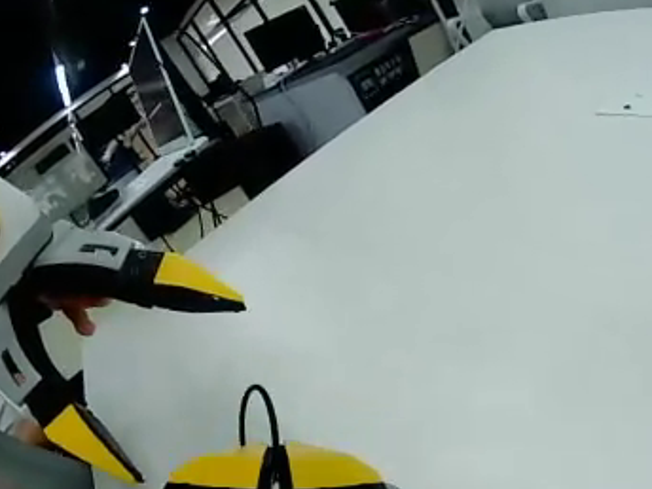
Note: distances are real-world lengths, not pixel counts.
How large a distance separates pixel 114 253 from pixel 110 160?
10.831ft

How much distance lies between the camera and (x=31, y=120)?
3750mm

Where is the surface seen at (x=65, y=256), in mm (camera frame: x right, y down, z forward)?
(-146, 6, 191)

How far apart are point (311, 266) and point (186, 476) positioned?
0.981 feet

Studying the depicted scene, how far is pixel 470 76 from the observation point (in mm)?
637

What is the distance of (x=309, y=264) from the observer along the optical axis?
1.237 feet

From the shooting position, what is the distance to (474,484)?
5.74 inches

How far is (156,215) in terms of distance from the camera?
115.91 inches

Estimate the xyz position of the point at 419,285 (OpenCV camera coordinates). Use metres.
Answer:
(0.067, 0.028, 0.280)

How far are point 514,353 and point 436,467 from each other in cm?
7.4

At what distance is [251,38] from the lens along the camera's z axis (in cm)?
216.5

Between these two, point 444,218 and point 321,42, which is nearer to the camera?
point 444,218

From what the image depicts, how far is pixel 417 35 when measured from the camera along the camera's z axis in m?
1.843

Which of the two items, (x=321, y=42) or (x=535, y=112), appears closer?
(x=535, y=112)

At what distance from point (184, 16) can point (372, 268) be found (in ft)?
16.046

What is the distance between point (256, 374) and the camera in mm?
278

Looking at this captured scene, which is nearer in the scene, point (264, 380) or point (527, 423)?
point (527, 423)
